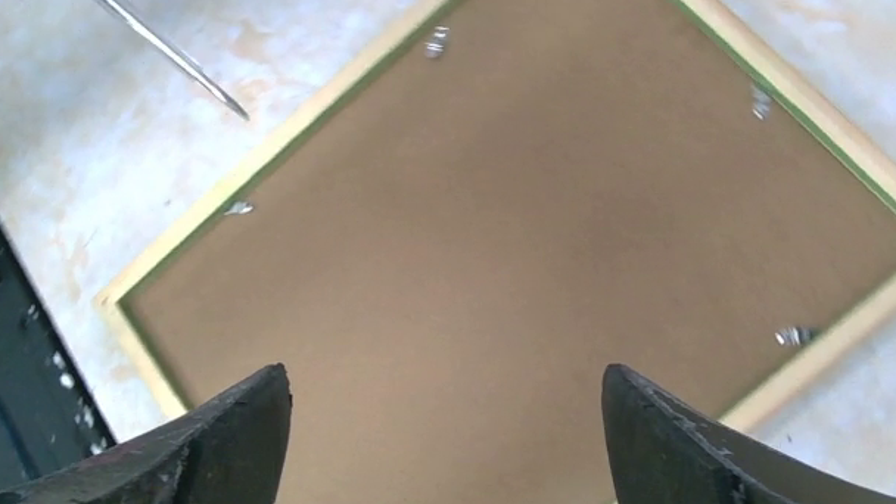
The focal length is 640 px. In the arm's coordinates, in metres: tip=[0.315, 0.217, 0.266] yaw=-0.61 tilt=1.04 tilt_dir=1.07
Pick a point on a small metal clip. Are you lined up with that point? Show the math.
Small metal clip: pixel (434, 46)
Where the gripper would land if it went straight down: (526, 386)
Offset right in the image: about -0.056 m
Offset up in the image: about 0.222 m
Image right, in the arm's axes = (cos(yaw), sin(yaw)) = (cos(-0.61), sin(-0.61)) = (0.820, -0.573)
Image up, in the arm's axes = (-sin(yaw), cos(yaw)) = (0.573, 0.820)
Move = offset right * image right + offset up * image up = -0.056 * (0.820, -0.573) + 0.222 * (0.573, 0.820) = (0.081, 0.214) m
Goal = tip + move = (0.315, 0.217) + (0.081, 0.214) = (0.396, 0.431) m
Distance to move = sqrt(0.081^2 + 0.214^2) = 0.229 m
Lined up (within 0.02 m)? 0.229 >= 0.02, so no
